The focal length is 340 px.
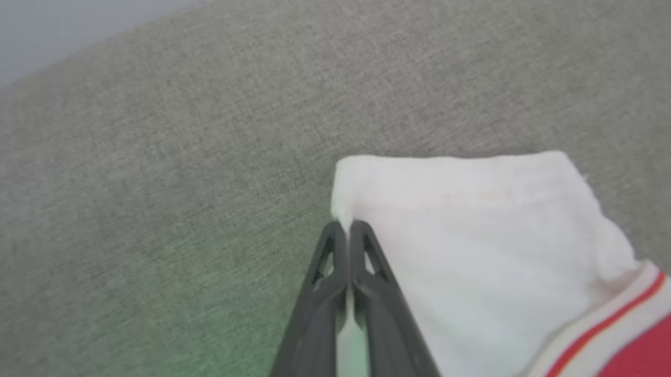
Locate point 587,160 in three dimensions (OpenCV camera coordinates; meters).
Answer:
(0.116, -0.013, 0.146)

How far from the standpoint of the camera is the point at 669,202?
5.52 inches

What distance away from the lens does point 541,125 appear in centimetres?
15.0

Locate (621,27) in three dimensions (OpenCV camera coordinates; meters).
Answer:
(0.151, -0.085, 0.162)

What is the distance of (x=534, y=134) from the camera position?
0.487 ft

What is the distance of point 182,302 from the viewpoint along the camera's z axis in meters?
0.124

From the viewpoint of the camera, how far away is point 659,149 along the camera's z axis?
14.6 cm

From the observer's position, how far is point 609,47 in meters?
0.159

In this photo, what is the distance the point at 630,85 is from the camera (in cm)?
15.4

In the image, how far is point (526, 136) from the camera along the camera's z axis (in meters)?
0.148

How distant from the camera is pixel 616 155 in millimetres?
146

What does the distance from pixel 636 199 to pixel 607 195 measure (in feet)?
0.045

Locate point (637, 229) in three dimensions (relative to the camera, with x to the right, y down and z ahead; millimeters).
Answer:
(133, 18, 138)
